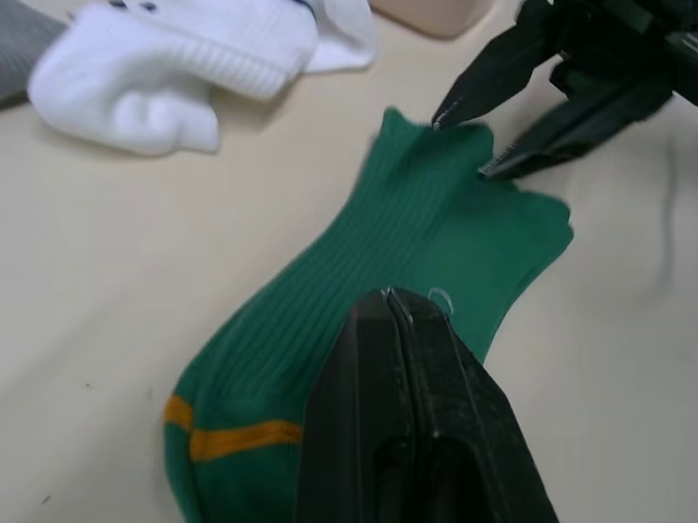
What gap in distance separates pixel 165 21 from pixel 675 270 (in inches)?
11.18

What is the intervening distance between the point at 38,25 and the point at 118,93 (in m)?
0.080

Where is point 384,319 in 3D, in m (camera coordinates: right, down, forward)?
(0.006, 0.010, 0.076)

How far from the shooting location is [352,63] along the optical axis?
0.261m

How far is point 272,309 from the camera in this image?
13.2 centimetres

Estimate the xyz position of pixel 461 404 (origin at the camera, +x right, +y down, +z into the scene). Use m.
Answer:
(0.016, 0.021, 0.061)

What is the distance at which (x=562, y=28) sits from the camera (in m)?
0.172

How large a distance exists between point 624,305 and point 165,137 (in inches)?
8.57

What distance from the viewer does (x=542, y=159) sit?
15.1 centimetres

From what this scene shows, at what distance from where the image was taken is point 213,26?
217 millimetres

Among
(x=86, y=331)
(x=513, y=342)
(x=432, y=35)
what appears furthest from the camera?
(x=432, y=35)

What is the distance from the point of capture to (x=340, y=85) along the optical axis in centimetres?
25.3

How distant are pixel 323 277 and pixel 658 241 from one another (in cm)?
19.7

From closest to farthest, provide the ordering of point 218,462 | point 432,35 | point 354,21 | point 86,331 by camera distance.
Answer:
point 218,462 → point 86,331 → point 354,21 → point 432,35

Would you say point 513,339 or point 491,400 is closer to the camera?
point 491,400

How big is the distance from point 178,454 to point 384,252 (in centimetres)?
9.5

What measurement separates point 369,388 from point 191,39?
165 millimetres

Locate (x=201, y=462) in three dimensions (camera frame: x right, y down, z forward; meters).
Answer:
(-0.035, 0.049, 0.102)

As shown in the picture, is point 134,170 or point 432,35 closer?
point 134,170

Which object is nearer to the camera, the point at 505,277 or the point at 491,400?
the point at 491,400

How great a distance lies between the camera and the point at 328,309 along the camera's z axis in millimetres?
138

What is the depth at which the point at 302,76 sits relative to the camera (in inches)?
9.76

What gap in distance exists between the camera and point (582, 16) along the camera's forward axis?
0.546ft
